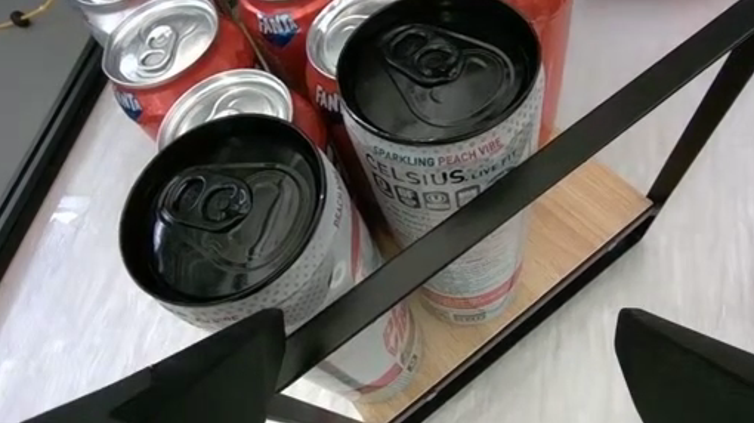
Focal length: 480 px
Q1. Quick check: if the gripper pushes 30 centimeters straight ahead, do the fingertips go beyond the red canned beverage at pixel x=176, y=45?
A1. Yes

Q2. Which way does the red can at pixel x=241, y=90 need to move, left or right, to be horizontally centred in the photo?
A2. Right

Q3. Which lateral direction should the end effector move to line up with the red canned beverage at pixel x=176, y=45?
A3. Left

